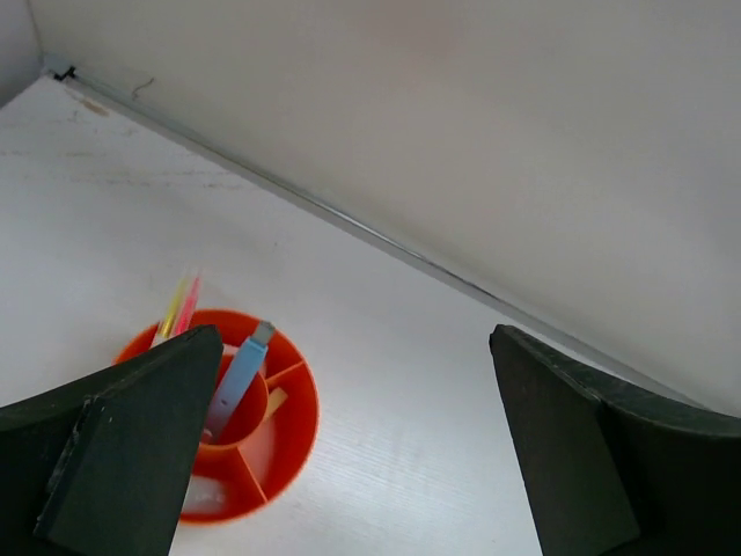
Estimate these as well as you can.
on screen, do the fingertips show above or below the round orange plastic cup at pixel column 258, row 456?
above

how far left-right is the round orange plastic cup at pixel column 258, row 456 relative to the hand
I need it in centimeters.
8.8 cm left

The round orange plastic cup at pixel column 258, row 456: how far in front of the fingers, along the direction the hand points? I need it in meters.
approximately 0.042 m

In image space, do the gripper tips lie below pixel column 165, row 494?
no

